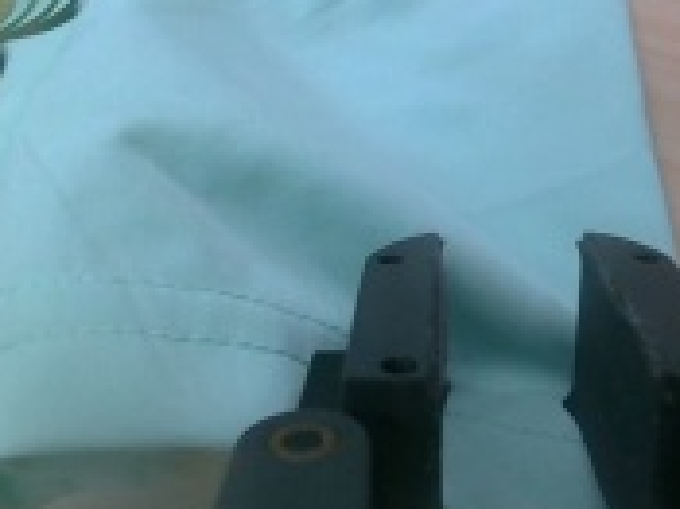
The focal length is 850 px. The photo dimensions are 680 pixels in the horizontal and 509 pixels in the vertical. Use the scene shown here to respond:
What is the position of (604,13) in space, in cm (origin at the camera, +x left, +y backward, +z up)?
(-4.1, -12.8, 3.8)

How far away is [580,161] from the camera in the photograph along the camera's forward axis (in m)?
0.11

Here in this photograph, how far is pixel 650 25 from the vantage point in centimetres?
13.6

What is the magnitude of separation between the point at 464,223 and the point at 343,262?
0.02 meters

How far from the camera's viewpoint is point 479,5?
137 millimetres

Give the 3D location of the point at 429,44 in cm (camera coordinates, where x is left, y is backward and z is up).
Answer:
(-1.5, -13.6, 3.4)

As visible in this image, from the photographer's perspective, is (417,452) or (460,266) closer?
(417,452)

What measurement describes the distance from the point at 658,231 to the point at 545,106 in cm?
2.5

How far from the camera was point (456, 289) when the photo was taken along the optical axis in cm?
10.0

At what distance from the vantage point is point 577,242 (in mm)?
93

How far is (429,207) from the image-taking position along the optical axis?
0.368 ft

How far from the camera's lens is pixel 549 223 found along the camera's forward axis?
10.6 centimetres

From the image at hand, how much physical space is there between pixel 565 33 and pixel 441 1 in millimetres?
24

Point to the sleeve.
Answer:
(200, 238)

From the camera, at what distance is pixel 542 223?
0.350 ft

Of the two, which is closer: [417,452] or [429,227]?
[417,452]

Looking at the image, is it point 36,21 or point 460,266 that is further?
point 36,21

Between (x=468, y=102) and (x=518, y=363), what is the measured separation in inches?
1.78
